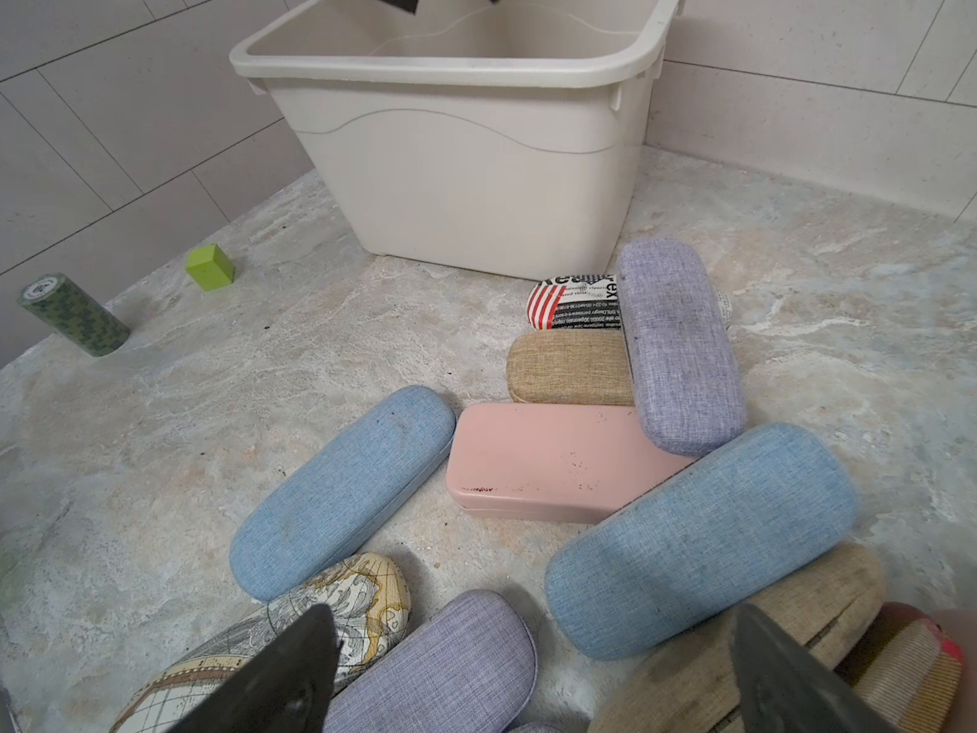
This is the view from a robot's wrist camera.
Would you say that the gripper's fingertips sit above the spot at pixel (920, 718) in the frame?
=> Yes.
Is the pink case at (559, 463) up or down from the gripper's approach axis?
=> Move the gripper down.
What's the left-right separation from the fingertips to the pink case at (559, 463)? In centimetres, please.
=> It's 1.9 centimeters right.
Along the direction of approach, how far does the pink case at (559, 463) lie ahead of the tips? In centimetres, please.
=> 15.3 centimeters along the approach axis.
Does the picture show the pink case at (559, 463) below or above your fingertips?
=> The pink case at (559, 463) appears above the fingertips in the picture.
